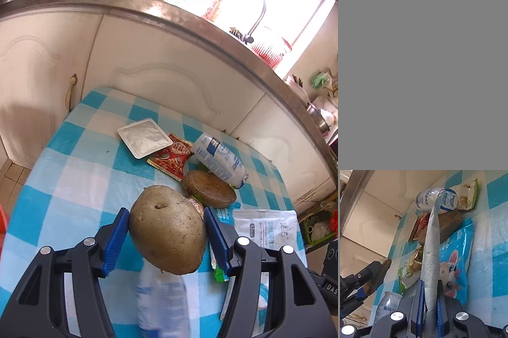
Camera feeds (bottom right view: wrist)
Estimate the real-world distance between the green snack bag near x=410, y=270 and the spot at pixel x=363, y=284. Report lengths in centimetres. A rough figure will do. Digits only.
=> 7
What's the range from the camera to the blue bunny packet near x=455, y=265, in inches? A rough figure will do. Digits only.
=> 7
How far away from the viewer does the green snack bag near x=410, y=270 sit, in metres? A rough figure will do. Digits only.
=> 0.24
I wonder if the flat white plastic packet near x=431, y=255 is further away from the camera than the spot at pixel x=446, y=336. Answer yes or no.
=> yes
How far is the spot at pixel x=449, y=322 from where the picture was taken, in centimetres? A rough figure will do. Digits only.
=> 8
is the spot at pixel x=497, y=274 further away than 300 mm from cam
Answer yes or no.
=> no
